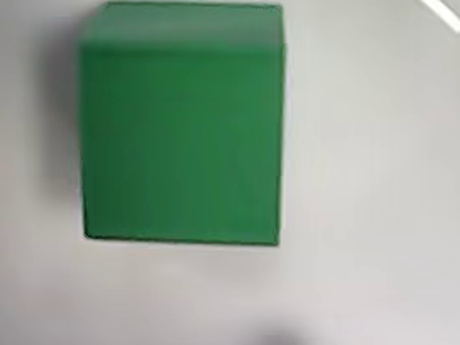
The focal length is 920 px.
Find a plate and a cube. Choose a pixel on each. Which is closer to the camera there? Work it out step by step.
Plate: pixel (419, 271), depth: about 11.2 cm
Cube: pixel (181, 120), depth: about 8.7 cm
Depths: 8.7 < 11.2
Closer to the camera: cube
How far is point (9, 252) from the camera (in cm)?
11.3
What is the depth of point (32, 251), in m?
0.113
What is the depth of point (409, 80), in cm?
10.3
